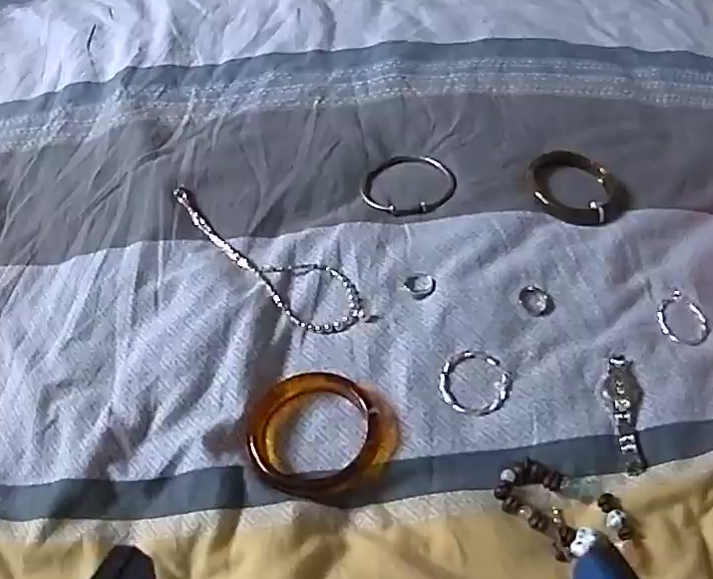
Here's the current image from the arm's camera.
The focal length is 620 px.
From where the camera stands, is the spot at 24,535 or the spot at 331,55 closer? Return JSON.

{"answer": "spot at 24,535"}

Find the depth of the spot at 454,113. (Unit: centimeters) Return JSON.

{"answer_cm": 51.8}

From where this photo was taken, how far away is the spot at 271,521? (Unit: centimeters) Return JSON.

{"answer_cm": 30.2}

